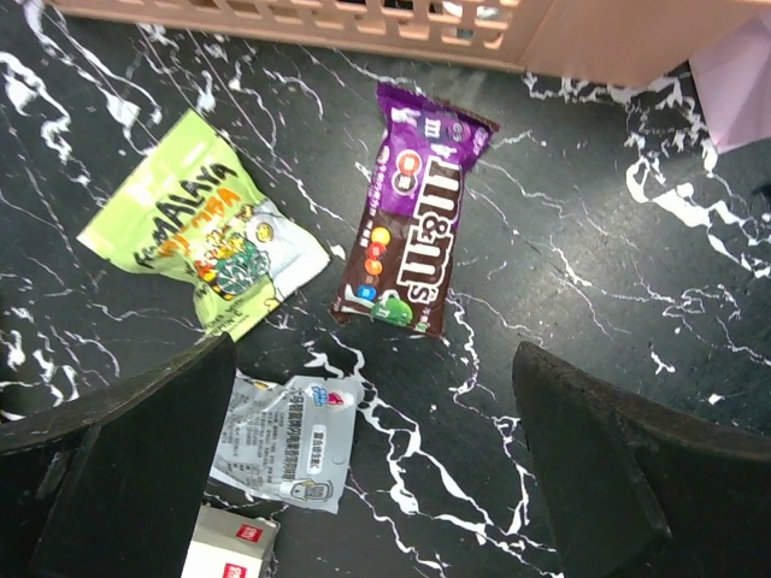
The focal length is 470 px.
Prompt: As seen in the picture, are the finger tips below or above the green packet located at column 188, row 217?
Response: Below.

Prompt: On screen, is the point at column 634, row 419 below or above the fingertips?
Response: Below.

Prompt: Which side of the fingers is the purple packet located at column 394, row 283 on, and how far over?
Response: 10 mm to the right.

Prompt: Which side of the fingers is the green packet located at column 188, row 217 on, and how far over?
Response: 96 mm to the left.

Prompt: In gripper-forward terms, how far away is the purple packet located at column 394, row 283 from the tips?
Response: 74 mm.

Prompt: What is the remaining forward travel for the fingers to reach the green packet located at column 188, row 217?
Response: 104 mm.

